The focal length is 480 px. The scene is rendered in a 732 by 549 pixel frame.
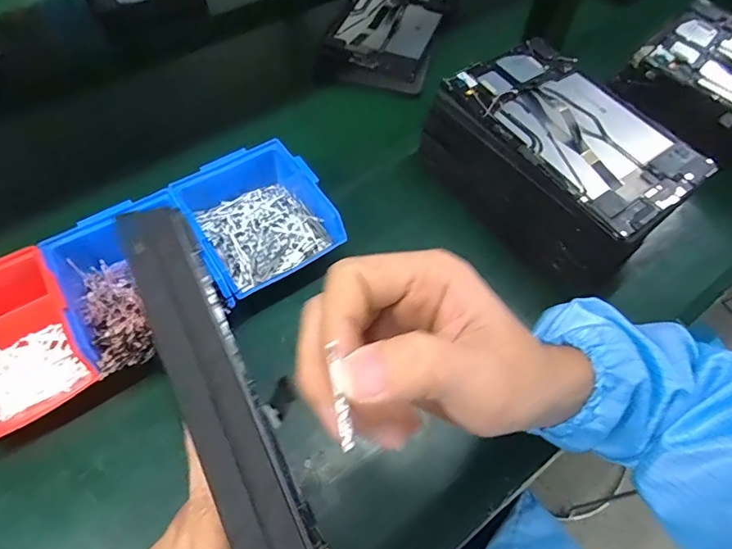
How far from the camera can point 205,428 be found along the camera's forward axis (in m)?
0.168

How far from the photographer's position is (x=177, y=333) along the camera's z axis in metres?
0.179

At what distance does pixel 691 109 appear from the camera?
1.851 ft

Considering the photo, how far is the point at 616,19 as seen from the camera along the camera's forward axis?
0.690 meters

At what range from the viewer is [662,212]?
0.414m

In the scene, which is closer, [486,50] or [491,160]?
[491,160]

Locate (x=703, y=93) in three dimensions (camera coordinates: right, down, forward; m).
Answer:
(0.388, -0.208, 0.537)

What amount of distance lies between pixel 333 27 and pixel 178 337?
66.8 cm

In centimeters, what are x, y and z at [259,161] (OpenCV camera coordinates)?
(-11.3, -12.0, 51.8)

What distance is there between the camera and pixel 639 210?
0.409m

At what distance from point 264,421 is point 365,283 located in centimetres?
6.3

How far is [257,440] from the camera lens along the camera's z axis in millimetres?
172

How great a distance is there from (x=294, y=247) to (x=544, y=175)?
0.249 m

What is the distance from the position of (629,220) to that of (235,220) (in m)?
0.375

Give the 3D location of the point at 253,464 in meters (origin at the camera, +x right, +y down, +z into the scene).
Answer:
(-0.039, 0.066, 0.168)

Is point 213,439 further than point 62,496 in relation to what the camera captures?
No

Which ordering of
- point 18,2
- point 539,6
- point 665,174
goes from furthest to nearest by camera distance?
point 18,2, point 539,6, point 665,174

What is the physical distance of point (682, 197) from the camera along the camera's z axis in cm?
41.4

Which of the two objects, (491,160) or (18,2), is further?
(18,2)

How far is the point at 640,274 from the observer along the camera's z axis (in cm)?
52.2

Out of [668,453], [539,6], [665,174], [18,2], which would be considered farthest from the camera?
[18,2]

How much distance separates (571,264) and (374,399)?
362 millimetres

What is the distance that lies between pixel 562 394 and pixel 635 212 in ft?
0.865
